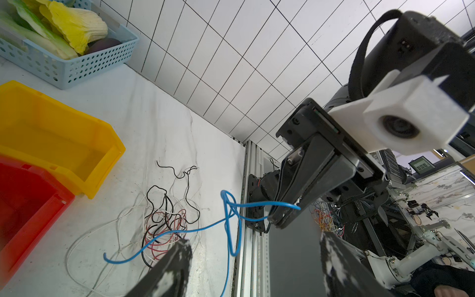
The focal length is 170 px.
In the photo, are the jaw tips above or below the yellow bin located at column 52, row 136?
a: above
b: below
b
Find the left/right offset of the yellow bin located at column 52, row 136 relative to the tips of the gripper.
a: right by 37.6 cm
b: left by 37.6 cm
b
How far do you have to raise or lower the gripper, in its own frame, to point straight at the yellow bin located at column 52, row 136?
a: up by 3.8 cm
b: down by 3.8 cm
b
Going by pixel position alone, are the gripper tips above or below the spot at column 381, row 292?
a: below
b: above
b
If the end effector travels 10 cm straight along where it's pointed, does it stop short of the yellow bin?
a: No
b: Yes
b
